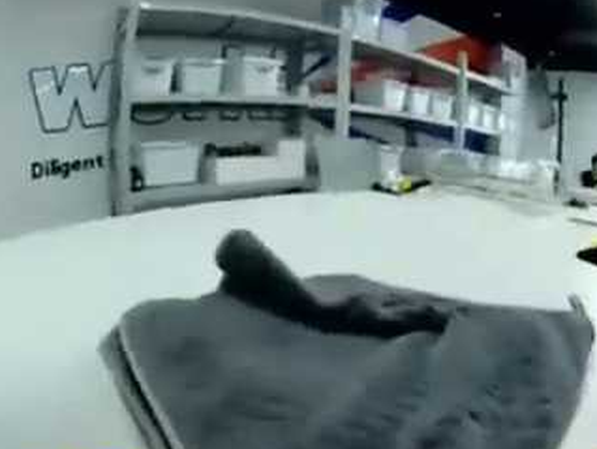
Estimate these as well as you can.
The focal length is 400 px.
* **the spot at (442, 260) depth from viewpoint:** 0.57 m
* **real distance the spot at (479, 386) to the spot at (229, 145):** 2.98 m
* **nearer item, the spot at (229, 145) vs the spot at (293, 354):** the spot at (293, 354)
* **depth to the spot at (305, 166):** 3.02 m
